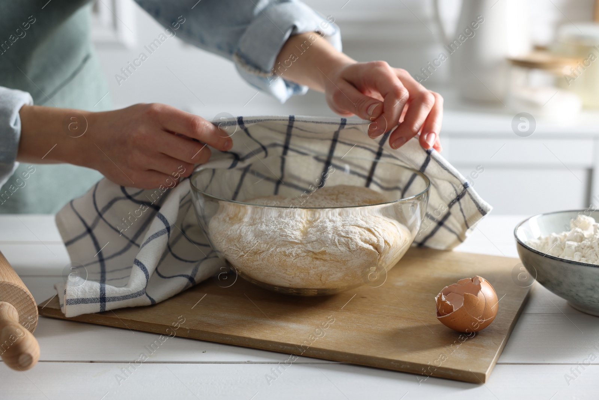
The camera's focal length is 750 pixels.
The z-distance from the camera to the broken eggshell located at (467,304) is 24.6 in.
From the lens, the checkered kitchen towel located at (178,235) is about 31.3 in away.
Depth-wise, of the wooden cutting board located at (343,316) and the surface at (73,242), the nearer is the wooden cutting board located at (343,316).
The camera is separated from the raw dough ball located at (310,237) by 25.7 in.
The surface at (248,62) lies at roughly 38.0 in from the camera.
